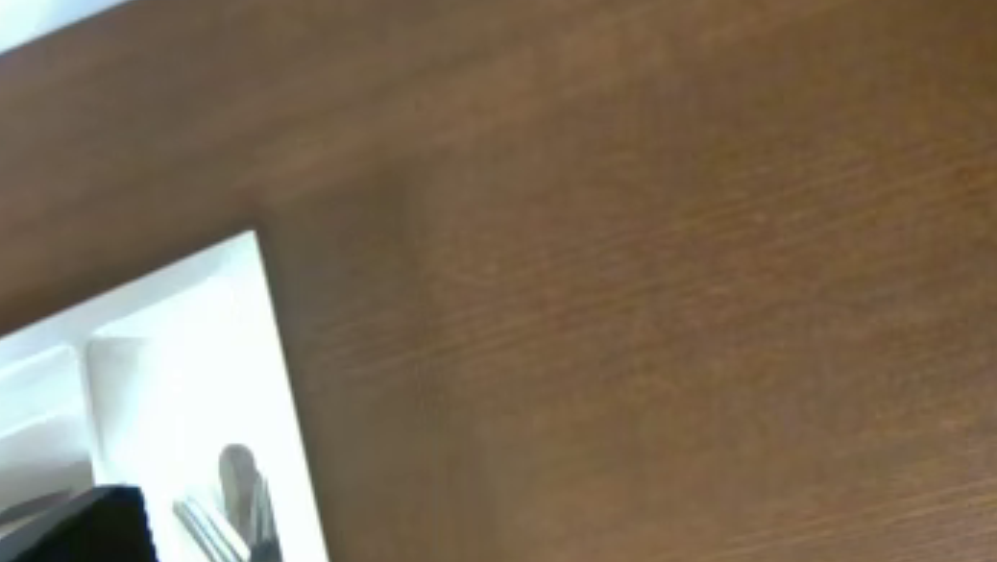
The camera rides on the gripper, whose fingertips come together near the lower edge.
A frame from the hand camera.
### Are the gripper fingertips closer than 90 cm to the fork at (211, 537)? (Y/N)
Y.

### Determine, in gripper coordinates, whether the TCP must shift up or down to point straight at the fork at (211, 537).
Down.

